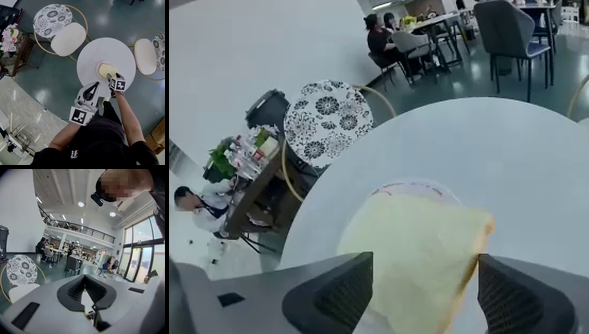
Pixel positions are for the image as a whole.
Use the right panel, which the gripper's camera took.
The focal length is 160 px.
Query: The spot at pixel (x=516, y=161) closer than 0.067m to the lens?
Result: No
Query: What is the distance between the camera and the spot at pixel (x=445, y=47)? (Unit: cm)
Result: Around 241.5cm.
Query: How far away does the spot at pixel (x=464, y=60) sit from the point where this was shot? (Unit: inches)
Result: Maybe 80.4in.
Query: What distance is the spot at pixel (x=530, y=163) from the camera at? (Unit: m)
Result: It's 0.123m away.
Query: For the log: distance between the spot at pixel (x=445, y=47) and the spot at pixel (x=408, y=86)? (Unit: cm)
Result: About 123.5cm.
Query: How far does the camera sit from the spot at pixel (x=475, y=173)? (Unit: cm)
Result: The depth is 15.8cm.
